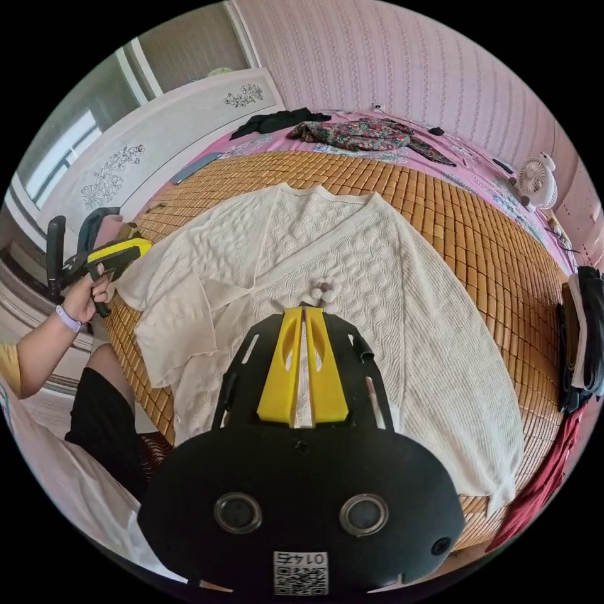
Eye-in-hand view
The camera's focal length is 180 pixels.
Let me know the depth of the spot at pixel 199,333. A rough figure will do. 0.26 meters, roughly.
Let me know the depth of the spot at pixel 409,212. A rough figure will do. 0.30 meters, roughly.
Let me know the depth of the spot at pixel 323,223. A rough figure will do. 0.32 meters, roughly.
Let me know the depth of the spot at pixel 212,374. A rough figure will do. 0.24 meters, roughly.
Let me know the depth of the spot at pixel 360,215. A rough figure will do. 0.31 meters, roughly.
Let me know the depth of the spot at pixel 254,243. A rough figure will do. 0.33 meters, roughly.
